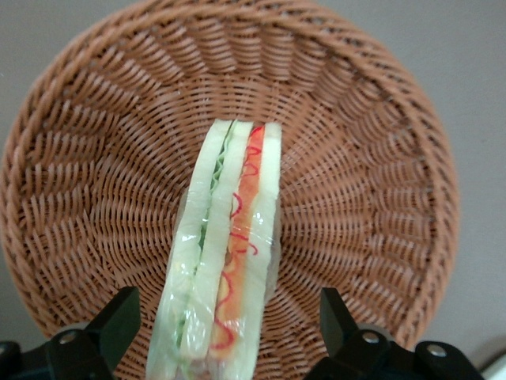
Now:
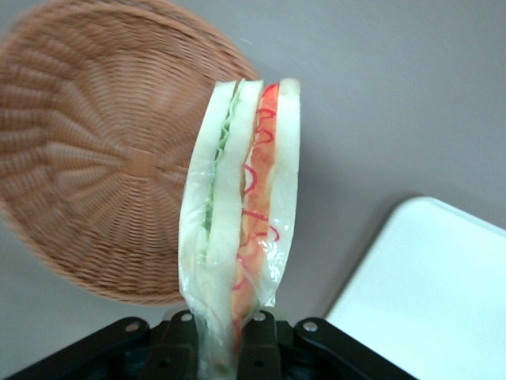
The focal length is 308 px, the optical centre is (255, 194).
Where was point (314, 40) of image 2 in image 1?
[490, 148]
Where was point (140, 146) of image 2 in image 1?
hidden
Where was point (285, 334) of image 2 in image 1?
on the gripper
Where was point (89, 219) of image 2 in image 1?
[127, 275]
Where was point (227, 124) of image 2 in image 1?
moved
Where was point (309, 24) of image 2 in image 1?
[492, 129]
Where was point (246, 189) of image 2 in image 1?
moved
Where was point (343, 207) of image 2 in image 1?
[448, 341]
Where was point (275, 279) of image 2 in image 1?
moved
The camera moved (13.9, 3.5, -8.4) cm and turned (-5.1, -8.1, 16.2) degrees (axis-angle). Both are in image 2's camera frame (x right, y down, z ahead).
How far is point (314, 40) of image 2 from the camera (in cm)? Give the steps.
Same point in image 1: (490, 148)
Lens distortion: small
With the camera's turn undone = (490, 148) rotated by (5.1, 8.1, -16.2) degrees = (545, 30)
Shift in x = 545 − 314 = 231 px
Pixels from centre = 545 − 255 = 290 px
Depth = (focal length × move right − pixels from centre × move ahead) / shift = (308 × 13.9 − 290 × (-8.4)) / 231 = (4281.2 − (-2436)) / 231 = 6717.2 / 231 = 29.1 cm
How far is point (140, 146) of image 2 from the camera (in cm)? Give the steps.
Same point in image 1: hidden, so can't triangulate
Depth by eye ≈ 32.3 cm
